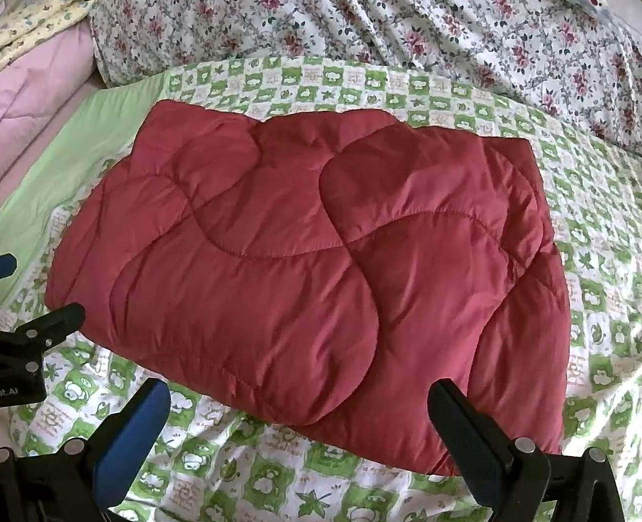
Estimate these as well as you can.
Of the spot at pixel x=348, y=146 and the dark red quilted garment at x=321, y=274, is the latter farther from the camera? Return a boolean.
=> false
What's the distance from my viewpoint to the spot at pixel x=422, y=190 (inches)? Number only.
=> 8.4
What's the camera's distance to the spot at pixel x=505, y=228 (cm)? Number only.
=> 21.2
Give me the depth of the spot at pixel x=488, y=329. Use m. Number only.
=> 0.166
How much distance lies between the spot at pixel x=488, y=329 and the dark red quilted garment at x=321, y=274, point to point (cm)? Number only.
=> 11.0
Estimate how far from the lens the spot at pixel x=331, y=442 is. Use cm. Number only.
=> 16.1
